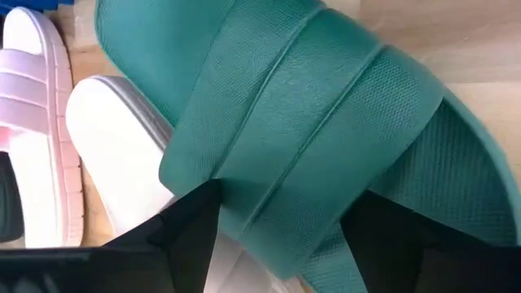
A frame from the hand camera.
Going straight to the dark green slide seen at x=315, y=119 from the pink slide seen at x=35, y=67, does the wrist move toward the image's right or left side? Right
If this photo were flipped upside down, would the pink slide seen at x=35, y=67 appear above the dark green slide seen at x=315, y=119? No
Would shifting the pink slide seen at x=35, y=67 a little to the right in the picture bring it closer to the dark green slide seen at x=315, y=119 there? Yes
